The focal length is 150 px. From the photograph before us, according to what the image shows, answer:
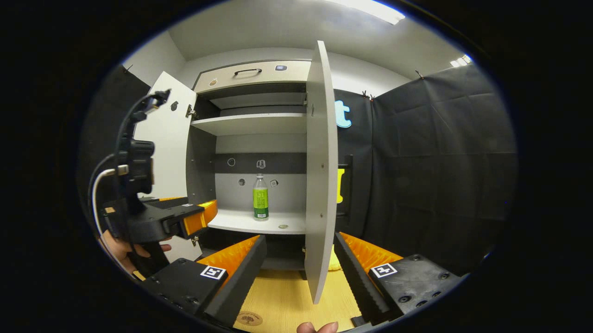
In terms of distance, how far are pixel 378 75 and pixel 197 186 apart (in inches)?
90.89

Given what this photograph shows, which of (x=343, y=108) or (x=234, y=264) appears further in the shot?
(x=343, y=108)

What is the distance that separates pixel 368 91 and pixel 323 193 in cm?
154.7

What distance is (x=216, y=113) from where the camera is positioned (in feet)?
2.159

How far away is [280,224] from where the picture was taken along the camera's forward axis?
1.759 feet

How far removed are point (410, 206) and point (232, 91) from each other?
3.928 feet

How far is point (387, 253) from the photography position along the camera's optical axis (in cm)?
8.0

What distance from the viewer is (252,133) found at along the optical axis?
0.720m

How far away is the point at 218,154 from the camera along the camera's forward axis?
71.4 cm

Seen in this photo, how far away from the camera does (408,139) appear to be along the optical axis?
769mm

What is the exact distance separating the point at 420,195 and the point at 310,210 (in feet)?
2.484

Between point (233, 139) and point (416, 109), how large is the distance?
45.98 inches

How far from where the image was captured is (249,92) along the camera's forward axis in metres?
0.521

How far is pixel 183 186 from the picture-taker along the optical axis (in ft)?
1.392

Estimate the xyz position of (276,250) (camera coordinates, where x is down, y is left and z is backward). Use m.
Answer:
(0.439, 0.101, -0.611)

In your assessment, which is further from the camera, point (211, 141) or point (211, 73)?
point (211, 141)

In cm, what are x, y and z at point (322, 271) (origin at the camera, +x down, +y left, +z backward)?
(22.6, -4.9, -22.3)

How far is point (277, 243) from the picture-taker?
686mm

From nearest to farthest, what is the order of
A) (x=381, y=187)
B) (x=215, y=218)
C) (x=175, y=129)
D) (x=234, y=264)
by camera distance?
(x=234, y=264) → (x=175, y=129) → (x=215, y=218) → (x=381, y=187)

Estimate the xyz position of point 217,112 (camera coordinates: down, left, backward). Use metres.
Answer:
(-0.358, 0.436, -0.673)

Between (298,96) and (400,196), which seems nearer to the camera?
(298,96)

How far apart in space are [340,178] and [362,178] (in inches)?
8.18

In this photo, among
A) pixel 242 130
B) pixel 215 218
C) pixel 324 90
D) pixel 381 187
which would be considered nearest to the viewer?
pixel 324 90
